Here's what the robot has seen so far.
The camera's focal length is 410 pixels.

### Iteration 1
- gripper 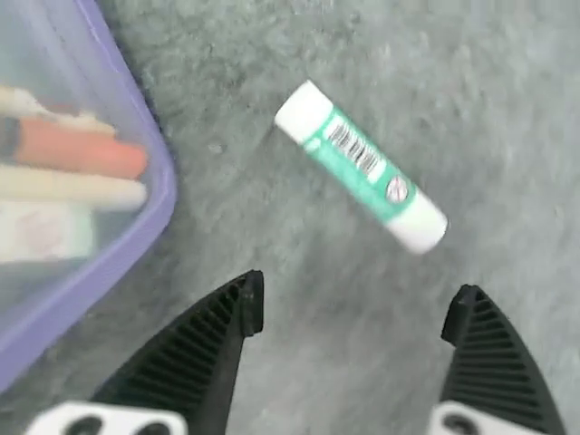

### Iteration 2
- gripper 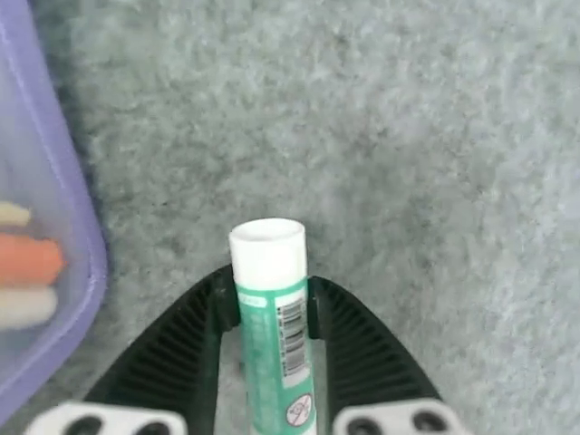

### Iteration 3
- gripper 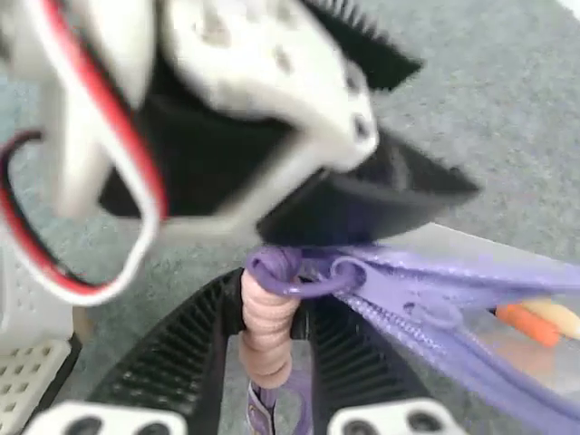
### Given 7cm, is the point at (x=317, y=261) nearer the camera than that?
Nope.

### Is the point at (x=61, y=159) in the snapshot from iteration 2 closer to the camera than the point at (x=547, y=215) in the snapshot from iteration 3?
Yep.

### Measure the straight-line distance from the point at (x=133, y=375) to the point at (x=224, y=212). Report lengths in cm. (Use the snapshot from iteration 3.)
About 3.8cm.

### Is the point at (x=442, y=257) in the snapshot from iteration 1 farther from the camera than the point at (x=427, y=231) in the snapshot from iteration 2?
Yep.

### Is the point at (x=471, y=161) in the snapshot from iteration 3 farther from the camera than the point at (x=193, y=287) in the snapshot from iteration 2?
Yep.

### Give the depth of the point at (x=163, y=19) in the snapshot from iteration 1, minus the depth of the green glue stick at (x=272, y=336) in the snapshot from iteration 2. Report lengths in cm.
4.0cm.

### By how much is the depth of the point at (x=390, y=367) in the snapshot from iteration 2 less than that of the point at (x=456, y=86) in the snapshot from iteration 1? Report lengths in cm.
8.9cm.

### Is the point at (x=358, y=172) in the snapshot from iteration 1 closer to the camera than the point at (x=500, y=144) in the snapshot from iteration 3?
Yep.

